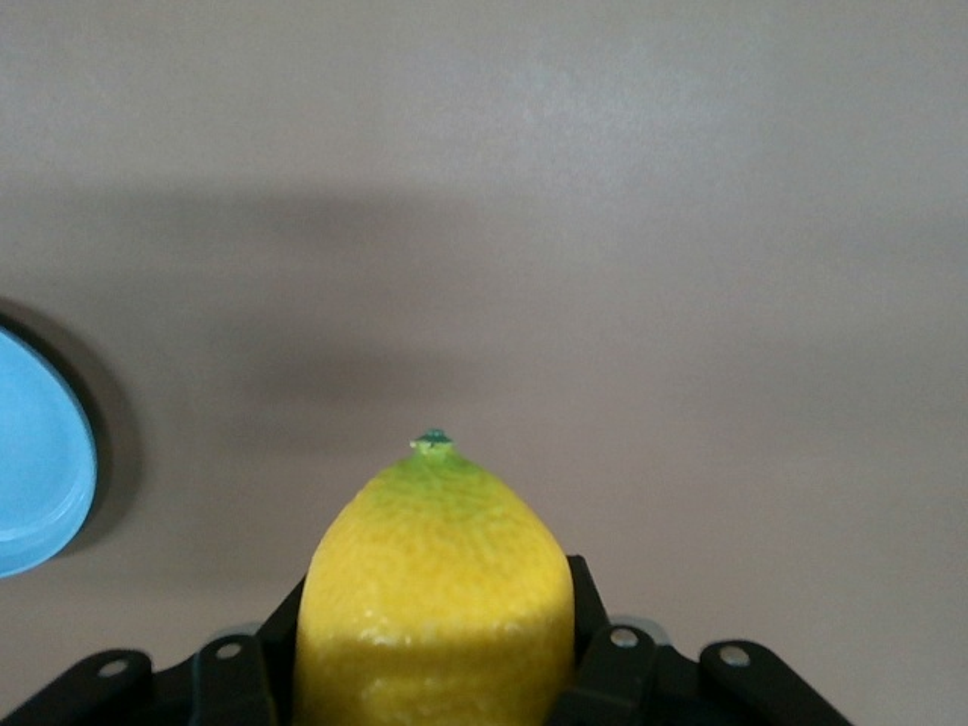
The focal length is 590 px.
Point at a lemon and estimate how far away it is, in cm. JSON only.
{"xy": [439, 604], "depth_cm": 10.2}
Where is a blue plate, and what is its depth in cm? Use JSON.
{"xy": [49, 454], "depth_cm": 38.2}
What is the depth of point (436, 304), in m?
0.373
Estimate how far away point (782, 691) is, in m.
0.095
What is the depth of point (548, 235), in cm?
36.2
